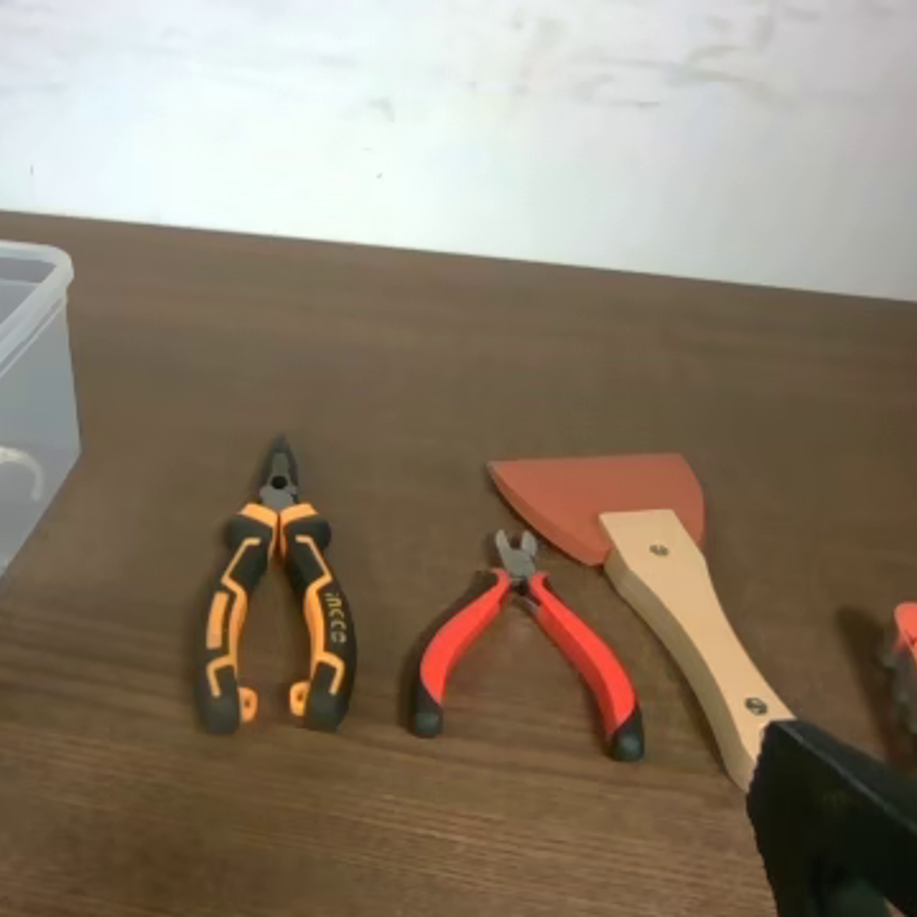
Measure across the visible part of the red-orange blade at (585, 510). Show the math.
Physical size ≈ 8.3 cm
Edge pixels: (517, 513), (700, 506)
Apparent size = √((700 − 517)² + (513 − 506)²) = 183 px
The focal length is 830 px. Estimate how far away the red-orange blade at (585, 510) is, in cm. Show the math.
Depth = focal length × physical size ÷ apparent size = 830 × 8.3 ÷ 183 = 37.6 cm
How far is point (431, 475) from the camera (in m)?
0.40
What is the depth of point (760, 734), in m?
0.27
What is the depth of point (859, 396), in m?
0.47
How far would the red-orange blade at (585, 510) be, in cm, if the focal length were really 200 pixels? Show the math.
Depth = focal length × physical size ÷ apparent size = 200 × 8.3 ÷ 183 = 9.1 cm
